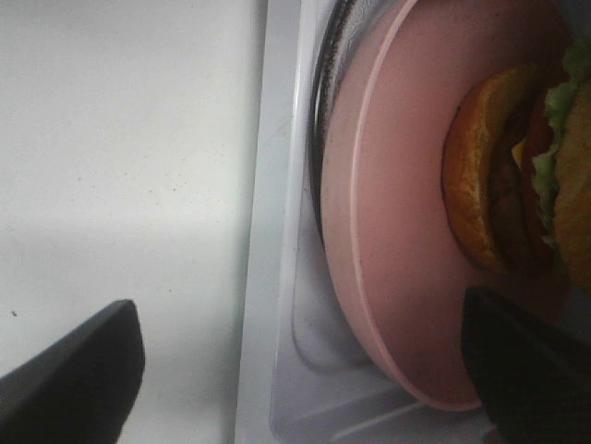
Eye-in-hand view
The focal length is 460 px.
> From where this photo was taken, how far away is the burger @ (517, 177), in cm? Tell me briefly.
The depth of the burger @ (517, 177) is 19.5 centimeters.
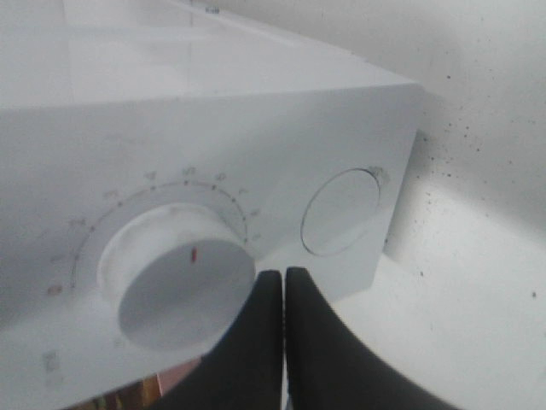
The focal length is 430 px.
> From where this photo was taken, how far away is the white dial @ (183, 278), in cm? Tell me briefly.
The depth of the white dial @ (183, 278) is 9.7 centimeters.
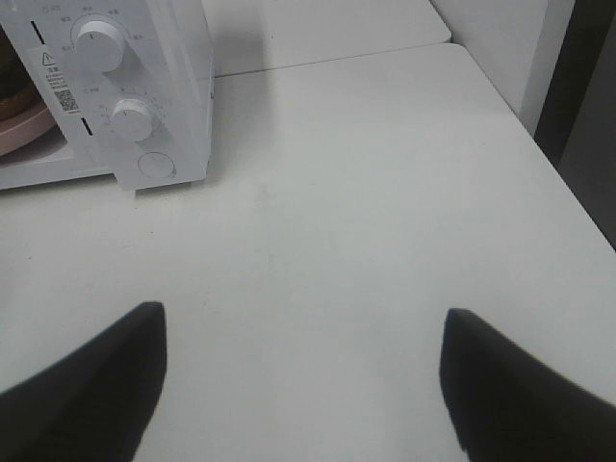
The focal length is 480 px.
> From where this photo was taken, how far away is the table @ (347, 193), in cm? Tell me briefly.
The depth of the table @ (347, 193) is 50.2 centimeters.
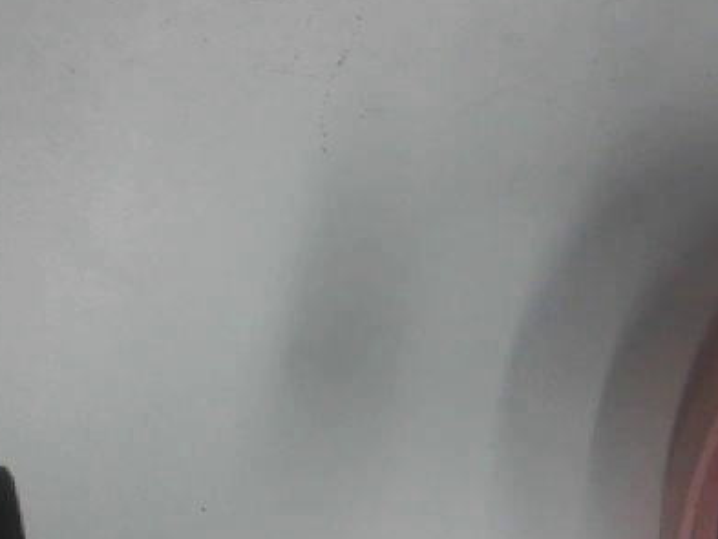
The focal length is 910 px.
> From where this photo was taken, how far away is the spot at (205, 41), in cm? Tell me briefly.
The depth of the spot at (205, 41) is 22.3 centimeters.
